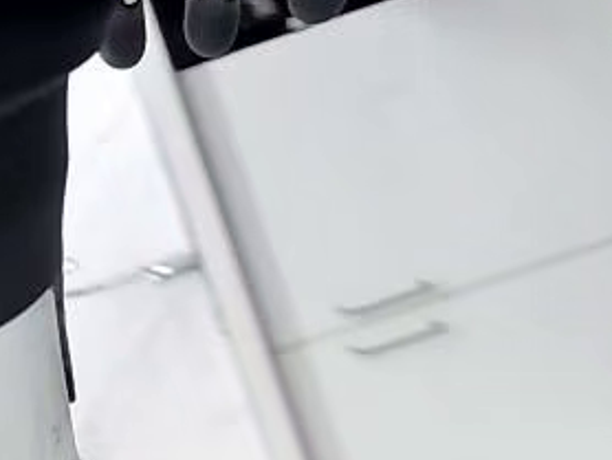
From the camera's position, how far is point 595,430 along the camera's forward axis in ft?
3.218

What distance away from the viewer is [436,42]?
3.001 ft

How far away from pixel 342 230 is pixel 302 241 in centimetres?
5.3

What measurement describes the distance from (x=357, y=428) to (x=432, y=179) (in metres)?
0.338

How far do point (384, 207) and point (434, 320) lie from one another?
16.0 cm

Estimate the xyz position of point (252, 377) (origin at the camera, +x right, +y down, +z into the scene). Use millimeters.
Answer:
(-71, 189, 874)

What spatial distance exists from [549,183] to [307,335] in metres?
0.369

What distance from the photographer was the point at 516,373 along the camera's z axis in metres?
0.956

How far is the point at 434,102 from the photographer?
3.012 feet

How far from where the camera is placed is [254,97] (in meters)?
0.868

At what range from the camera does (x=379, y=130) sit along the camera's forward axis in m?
0.905

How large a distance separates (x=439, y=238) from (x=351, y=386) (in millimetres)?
223

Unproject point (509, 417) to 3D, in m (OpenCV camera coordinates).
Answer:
(0.253, 0.240, 0.957)

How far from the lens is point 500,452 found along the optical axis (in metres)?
0.956

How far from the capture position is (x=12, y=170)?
6.0 cm

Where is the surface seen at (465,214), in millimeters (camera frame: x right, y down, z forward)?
(199, -22, 934)

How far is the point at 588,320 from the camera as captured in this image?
97.3 cm
